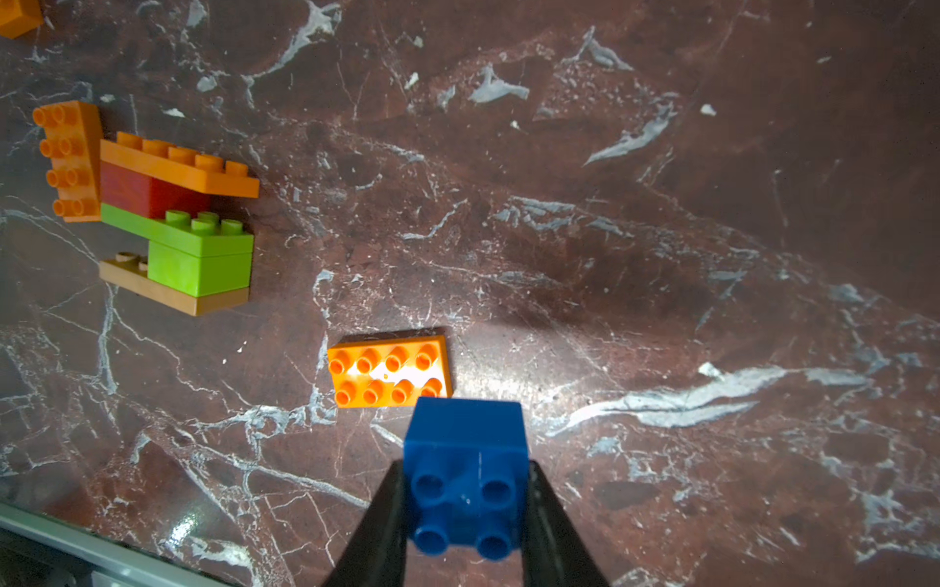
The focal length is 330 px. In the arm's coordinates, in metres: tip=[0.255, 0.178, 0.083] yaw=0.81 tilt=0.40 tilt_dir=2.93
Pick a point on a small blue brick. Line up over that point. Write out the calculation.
Small blue brick: pixel (464, 458)
Going straight down, the gripper lands at: (464, 476)
Offset right in the picture ≈ 0.003 m
Offset up in the picture ≈ 0.013 m
Picture right, in the arm's axes = (cos(yaw), sin(yaw)) = (cos(0.81), sin(0.81)) = (0.689, 0.724)
Picture up, in the arm's axes = (-sin(yaw), cos(yaw)) = (-0.724, 0.689)
Move = offset right × picture right + offset up × picture up = 0.003 × (0.689, 0.724) + 0.013 × (-0.724, 0.689) = (-0.007, 0.011) m
Goal = tip + move = (0.255, 0.178) + (-0.007, 0.011) = (0.248, 0.189) m
Length of the move = √((-0.007)² + 0.011²) = 0.013 m
Lined up to begin with (within 0.02 m)? 0.013 < 0.02, so yes
